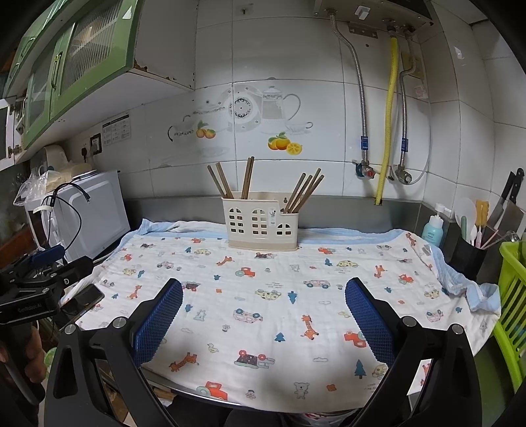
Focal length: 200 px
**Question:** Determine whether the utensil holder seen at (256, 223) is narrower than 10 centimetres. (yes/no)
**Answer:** no

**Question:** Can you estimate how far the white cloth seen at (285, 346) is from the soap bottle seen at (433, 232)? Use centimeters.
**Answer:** around 49.9 centimetres

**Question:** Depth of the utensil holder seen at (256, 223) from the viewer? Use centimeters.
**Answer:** around 51.5 centimetres

